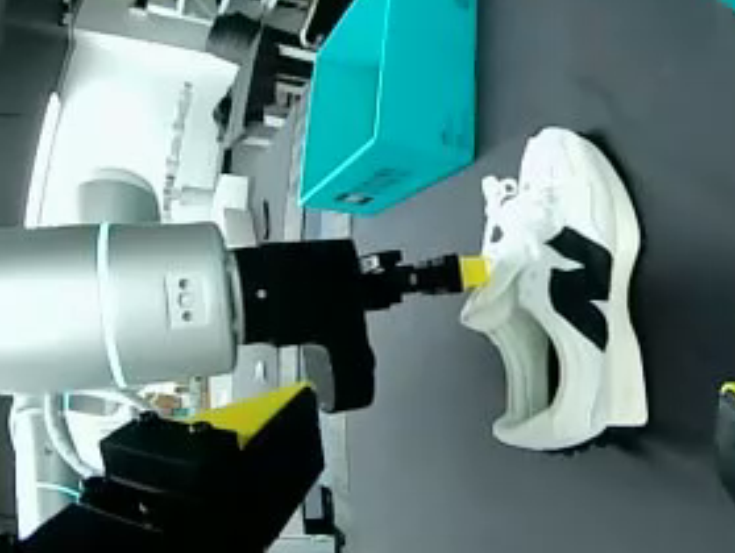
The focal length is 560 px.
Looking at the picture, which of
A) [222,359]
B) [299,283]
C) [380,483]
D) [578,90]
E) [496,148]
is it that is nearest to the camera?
[222,359]

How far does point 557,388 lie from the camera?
1.503ft

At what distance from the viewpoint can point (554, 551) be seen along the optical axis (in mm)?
504

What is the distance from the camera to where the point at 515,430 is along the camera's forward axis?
0.404m

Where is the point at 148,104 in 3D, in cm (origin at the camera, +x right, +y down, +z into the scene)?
(-205.4, -143.2, 458.6)

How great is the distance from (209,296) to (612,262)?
0.311 metres

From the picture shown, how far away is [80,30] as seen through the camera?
4.399m

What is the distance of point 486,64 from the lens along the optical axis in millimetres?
677

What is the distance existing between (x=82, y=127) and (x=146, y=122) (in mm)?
623

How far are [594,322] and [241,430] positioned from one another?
36.9cm

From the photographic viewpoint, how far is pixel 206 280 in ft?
1.008

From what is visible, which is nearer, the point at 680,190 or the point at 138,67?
the point at 680,190

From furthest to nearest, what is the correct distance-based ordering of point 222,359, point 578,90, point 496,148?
point 496,148, point 578,90, point 222,359

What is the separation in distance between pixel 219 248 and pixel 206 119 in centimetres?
468.4

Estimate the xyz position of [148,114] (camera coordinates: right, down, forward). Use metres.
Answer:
(-2.034, -1.332, 4.577)

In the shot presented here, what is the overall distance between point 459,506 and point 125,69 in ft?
16.432

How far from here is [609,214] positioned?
42.4 cm

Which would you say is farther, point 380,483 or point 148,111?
point 148,111

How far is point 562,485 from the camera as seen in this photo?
0.500 metres

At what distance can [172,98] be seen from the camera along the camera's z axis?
181.95 inches

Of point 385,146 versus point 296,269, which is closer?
point 296,269

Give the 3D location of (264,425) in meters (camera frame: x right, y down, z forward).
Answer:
(-0.020, 0.027, 0.098)

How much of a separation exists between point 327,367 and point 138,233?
0.467 feet
